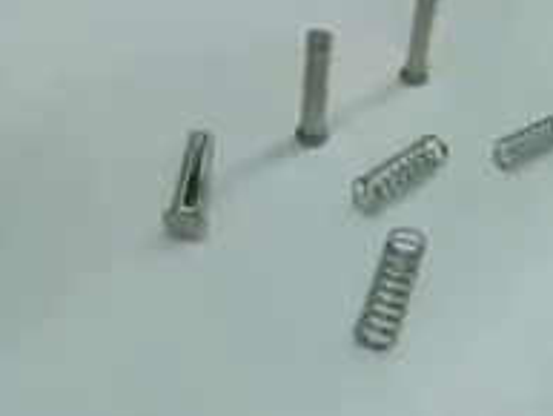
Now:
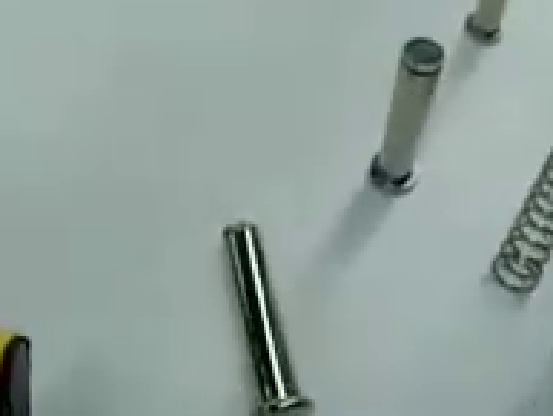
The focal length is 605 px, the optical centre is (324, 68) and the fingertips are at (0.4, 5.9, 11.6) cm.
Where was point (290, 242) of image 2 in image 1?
[228, 155]
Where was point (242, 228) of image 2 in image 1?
[201, 133]
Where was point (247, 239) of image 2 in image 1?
[203, 140]
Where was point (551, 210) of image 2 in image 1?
[405, 176]
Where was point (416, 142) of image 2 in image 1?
[321, 105]
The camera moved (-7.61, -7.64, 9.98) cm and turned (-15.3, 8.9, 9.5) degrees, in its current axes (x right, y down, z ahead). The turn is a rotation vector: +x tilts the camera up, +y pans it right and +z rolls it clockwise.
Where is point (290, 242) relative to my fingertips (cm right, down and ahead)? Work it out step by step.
Match in image 1: (228, 155)
Lens distortion: small
Without the rotation = (228, 155) rotated by (15.3, -8.9, -9.5) degrees = (132, 16)
Disparity in y = 16 − 242 = -226 px
Pixels from centre = 16 − 68 = -52 px
Depth = (focal length × move down − pixels from centre × move ahead) / disparity = (605 × (-7.64) − (-52) × 9.98) / (-226) = (-4622.2 − (-518.96)) / (-226) = -4103.24 / (-226) = 18.2 cm
Right of the camera ≈ -1.0 cm
Down from the camera ≈ 5.4 cm
From the fingertips = (right, down, depth) − fingertips = (-1.0, 5.4, 18.2) − (0.4, 5.9, 11.6) = (-1.4, -0.5, 6.6) cm
If I closed now, would that point be between the fingertips? no
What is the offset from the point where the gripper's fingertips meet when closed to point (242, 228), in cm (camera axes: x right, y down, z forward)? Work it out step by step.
Match in image 1: (201, 133)
Lens distortion: small
Without the rotation = (201, 133) rotated by (15.3, -8.9, -9.5) degrees = (98, -1)
Disparity in y = -1 − 228 = -229 px
Pixels from centre = -1 − 68 = -69 px
Depth = (focal length × move down − pixels from centre × move ahead) / disparity = (605 × (-7.64) − (-69) × 9.98) / (-229) = (-4622.2 − (-688.62)) / (-229) = -3933.58 / (-229) = 17.2 cm
Right of the camera ≈ -2.4 cm
Down from the camera ≈ 4.7 cm
From the fingertips = (right, down, depth) − fingertips = (-2.4, 4.7, 17.2) − (0.4, 5.9, 11.6) = (-2.8, -1.2, 5.6) cm
If I closed now, would that point be between the fingertips? no
